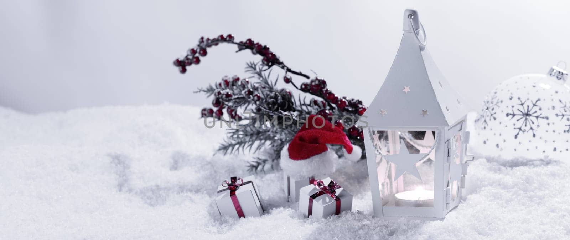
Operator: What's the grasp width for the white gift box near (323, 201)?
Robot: Around 3.8cm, I'd say.
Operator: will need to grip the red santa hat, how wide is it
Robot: Around 7.7cm across.
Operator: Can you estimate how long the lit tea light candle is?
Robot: close to 3.7cm
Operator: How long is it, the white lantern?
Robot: 19.7cm, roughly.
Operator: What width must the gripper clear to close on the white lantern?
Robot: About 9.9cm.
